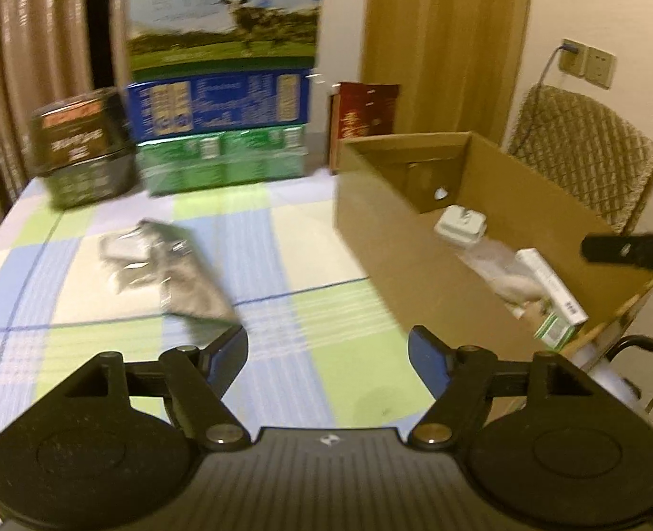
Estimate depth: the spot at pixel (185, 282). Tell me briefly. -> 31.5cm or so.
What's nearer the camera in this picture, the spot at pixel (553, 332) or the spot at pixel (186, 207)? Answer in a sentence. -> It looks like the spot at pixel (553, 332) is nearer.
Camera distance of the spot at pixel (317, 251)? Tell me briefly. -> Roughly 43.9cm.
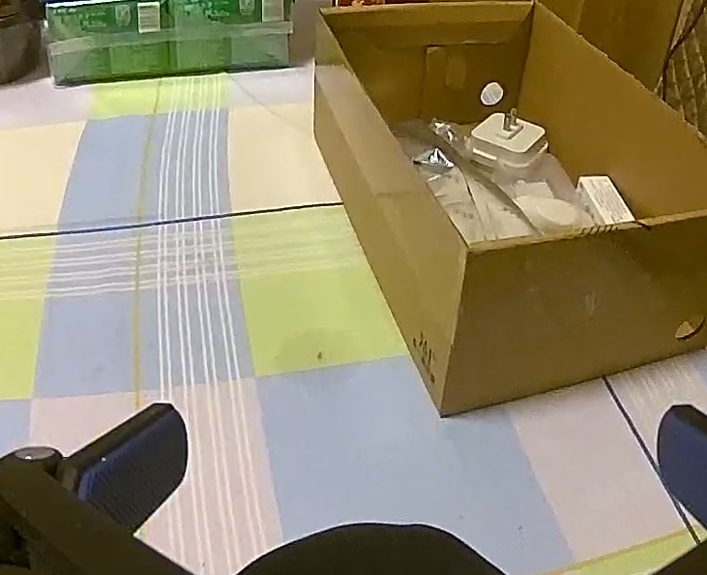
Estimate depth: the spot at pixel (329, 452). Tell me briefly. -> 39.7cm or so.
What's nearer the camera in this picture, the spot at pixel (214, 312) or the spot at pixel (409, 216)? Answer in a sentence. -> It looks like the spot at pixel (409, 216) is nearer.
Camera distance of the spot at pixel (451, 137)? Tell me briefly. -> Roughly 58.5cm.
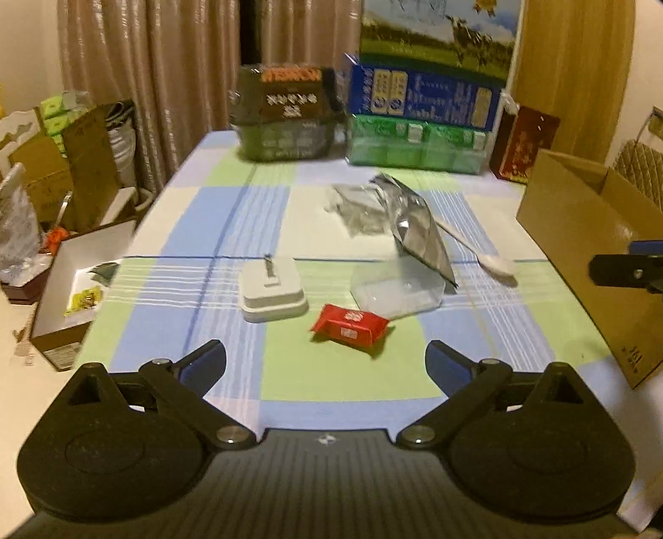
Estimate depth: the spot at pixel (444, 164). Tell me briefly. -> 53.1cm or so.
What's nearer the camera in this picture, the spot at pixel (214, 504) or the spot at pixel (487, 34)? Answer in a sentence. -> It looks like the spot at pixel (214, 504) is nearer.
Camera distance of the spot at pixel (357, 438)? Tell me briefly. -> Roughly 6.0cm.
